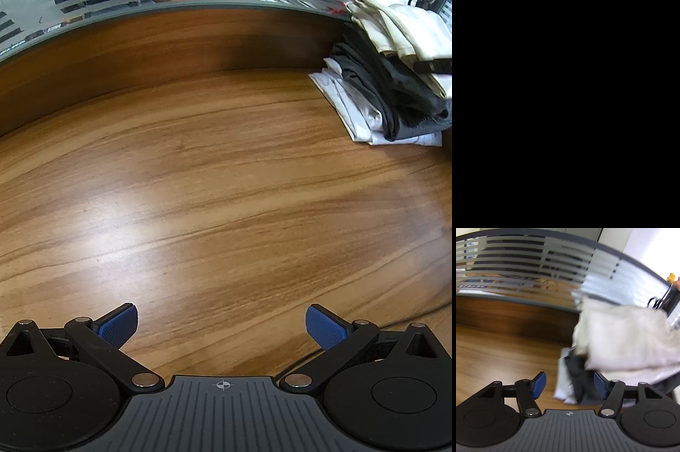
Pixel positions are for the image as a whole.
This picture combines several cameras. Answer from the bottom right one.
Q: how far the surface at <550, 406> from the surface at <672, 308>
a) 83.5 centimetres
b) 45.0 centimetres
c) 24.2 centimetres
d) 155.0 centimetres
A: b) 45.0 centimetres
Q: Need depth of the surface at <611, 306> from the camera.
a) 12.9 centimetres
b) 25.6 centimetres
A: b) 25.6 centimetres
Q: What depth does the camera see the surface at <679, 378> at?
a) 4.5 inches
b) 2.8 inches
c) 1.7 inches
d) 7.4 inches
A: d) 7.4 inches
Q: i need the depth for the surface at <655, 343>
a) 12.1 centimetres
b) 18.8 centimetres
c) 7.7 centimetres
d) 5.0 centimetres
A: b) 18.8 centimetres
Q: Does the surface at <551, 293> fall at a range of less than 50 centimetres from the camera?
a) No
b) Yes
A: b) Yes
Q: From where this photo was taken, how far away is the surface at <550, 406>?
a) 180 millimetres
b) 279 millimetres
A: b) 279 millimetres
